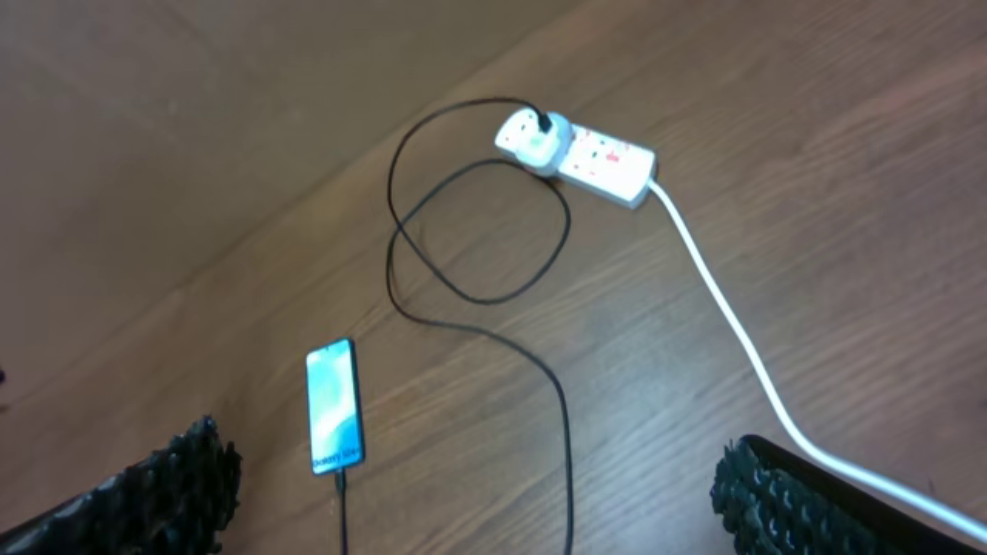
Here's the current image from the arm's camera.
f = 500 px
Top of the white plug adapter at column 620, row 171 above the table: 5.7 centimetres
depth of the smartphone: 61.0 centimetres
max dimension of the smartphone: 15.7 centimetres
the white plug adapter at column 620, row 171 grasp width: 7.0 centimetres
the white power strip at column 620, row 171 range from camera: 55.8 centimetres
